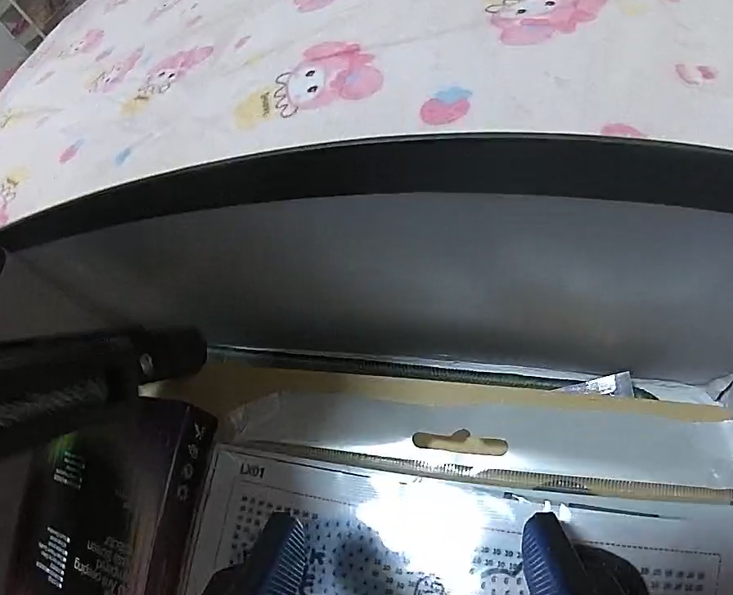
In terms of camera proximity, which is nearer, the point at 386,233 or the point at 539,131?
the point at 386,233

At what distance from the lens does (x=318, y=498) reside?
0.454ft

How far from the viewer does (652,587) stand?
0.092m

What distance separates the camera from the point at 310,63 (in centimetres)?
33.0

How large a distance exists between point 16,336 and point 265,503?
0.491ft

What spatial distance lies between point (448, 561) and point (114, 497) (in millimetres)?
129

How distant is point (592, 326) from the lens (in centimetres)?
14.6

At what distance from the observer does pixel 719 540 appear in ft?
0.304

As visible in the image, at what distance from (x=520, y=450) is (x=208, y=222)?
11.4cm

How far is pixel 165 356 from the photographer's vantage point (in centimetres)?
15.8

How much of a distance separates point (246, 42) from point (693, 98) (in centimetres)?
34.2

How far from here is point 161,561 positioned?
146 millimetres

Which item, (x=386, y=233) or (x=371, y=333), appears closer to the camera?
(x=386, y=233)

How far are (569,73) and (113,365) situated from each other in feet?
0.844

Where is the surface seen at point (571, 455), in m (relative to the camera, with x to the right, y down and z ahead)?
(0.055, 0.041, 0.123)

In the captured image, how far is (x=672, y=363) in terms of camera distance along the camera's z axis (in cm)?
14.6

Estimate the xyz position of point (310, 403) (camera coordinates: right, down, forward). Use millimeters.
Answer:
(-19, 35, 167)

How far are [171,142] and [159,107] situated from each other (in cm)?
7.2

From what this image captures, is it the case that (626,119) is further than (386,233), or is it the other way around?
(626,119)

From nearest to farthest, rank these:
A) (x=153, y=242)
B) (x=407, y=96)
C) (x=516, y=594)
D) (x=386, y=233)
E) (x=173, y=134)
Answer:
(x=516, y=594) < (x=386, y=233) < (x=153, y=242) < (x=407, y=96) < (x=173, y=134)

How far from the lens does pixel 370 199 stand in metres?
0.126

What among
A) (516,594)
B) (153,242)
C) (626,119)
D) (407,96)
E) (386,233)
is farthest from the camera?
(407,96)

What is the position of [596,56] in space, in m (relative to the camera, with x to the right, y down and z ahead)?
(0.125, -0.144, 0.244)
